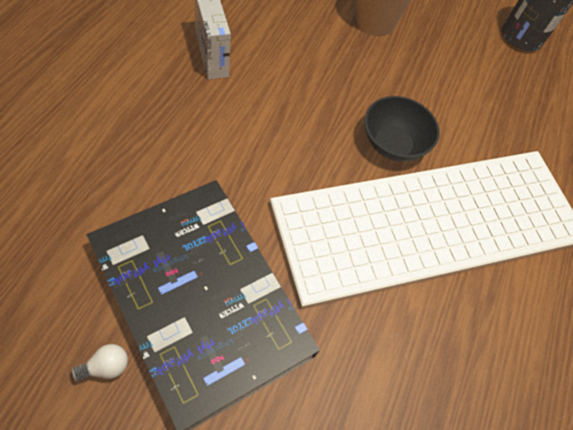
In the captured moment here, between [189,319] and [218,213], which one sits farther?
[218,213]

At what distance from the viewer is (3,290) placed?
1.689 ft

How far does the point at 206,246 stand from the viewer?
1.744 feet

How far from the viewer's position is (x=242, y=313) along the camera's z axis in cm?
50.3

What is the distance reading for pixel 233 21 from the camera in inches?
28.95

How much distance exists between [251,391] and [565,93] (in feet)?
1.991

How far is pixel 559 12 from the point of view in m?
0.713

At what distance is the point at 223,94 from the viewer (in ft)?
2.195

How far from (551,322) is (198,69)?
52.2 centimetres

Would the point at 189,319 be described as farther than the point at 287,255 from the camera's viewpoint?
No

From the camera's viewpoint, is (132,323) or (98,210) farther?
(98,210)

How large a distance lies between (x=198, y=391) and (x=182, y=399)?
1.6 centimetres

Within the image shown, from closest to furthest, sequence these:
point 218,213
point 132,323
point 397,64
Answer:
point 132,323 < point 218,213 < point 397,64

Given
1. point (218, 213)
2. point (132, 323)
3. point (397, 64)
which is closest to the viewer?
point (132, 323)

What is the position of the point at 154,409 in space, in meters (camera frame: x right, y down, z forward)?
(-0.121, 0.179, 0.479)

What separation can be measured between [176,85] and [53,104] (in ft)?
0.491

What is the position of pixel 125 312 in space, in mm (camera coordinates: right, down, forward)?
(-151, 91, 490)

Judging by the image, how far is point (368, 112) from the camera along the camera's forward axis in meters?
0.637

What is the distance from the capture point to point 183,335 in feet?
1.594

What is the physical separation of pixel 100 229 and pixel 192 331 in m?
0.143

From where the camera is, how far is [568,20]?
0.829m

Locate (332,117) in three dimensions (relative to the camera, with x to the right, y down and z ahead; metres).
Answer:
(0.060, -0.125, 0.673)

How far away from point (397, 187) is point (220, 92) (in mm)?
255
